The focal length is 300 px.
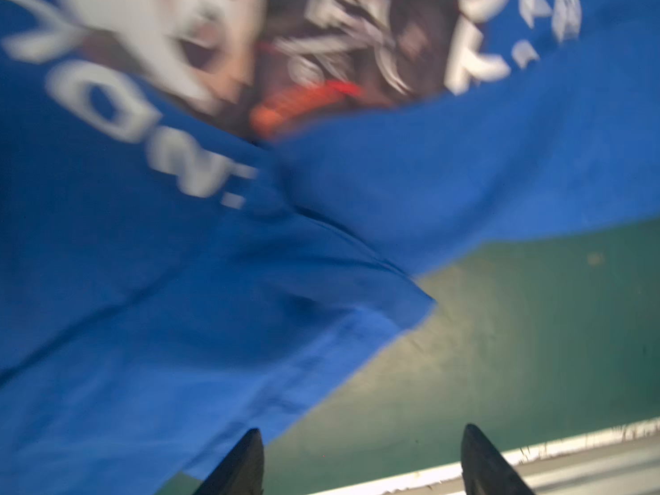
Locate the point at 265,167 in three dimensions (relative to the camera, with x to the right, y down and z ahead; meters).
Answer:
(-0.031, -0.036, 0.150)

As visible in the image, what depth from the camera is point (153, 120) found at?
146 millimetres

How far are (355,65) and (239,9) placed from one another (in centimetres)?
5.5

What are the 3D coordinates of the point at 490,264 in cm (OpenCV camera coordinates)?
(9.7, 1.0, 17.1)

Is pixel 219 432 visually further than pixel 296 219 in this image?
Yes

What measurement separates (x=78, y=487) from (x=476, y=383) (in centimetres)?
23.6

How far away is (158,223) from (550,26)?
218mm

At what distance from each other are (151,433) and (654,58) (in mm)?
332

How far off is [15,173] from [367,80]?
0.160 meters

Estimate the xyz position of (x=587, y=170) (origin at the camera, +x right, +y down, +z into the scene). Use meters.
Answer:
(0.150, -0.042, 0.157)

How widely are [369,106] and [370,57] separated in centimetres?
2.1

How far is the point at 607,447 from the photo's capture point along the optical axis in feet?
0.670

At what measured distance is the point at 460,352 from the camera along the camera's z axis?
0.598 feet

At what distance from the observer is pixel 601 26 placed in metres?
0.143

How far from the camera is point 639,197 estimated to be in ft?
0.528

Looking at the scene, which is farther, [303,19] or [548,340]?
[548,340]

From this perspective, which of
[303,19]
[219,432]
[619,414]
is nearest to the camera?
[303,19]

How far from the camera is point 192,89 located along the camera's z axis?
14.4cm

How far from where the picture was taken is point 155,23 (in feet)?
0.455

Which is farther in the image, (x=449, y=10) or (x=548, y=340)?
(x=548, y=340)

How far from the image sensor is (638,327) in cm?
18.6

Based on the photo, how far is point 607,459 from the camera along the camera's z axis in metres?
0.206

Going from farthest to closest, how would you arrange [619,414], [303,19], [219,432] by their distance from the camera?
1. [619,414]
2. [219,432]
3. [303,19]
